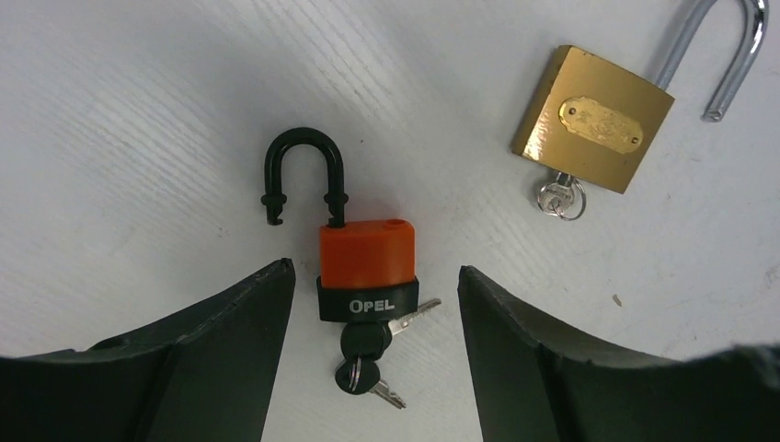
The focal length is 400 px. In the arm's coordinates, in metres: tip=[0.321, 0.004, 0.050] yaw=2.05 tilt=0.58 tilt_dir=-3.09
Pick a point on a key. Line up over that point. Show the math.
Key: pixel (359, 377)
Where the gripper would land: (362, 247)
Error right in the picture: about -0.002 m
Error up in the picture: about -0.071 m
Picture right, in the arm's axes = (cos(yaw), sin(yaw)) = (cos(2.05), sin(2.05)) = (-0.461, 0.887)
Picture up, in the arm's axes = (-sin(yaw), cos(yaw)) = (-0.887, -0.461)
Move = error right * picture right + error up * picture up = -0.002 * (-0.461, 0.887) + (-0.071) * (-0.887, -0.461) = (0.064, 0.031) m
New position = tip + move = (0.321, 0.004) + (0.064, 0.031) = (0.385, 0.035) m
Distance to move = sqrt(0.064^2 + 0.031^2) = 0.071 m
Lined up already (within 0.02 m)? 0.071 >= 0.02, so no
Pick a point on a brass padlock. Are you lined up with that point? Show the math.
Brass padlock: pixel (597, 110)
Where the gripper would land: (362, 247)
Error right in the picture: about 0.109 m
Error up in the picture: about 0.055 m
Picture right, in the arm's axes = (cos(yaw), sin(yaw)) = (cos(2.05), sin(2.05)) = (-0.461, 0.887)
Picture up, in the arm's axes = (-sin(yaw), cos(yaw)) = (-0.887, -0.461)
Move = error right * picture right + error up * picture up = 0.109 * (-0.461, 0.887) + 0.055 * (-0.887, -0.461) = (-0.099, 0.071) m
New position = tip + move = (0.321, 0.004) + (-0.099, 0.071) = (0.222, 0.075) m
Distance to move = sqrt((-0.099)^2 + 0.071^2) = 0.122 m
Lined up (within 0.02 m)? 0.122 >= 0.02, so no
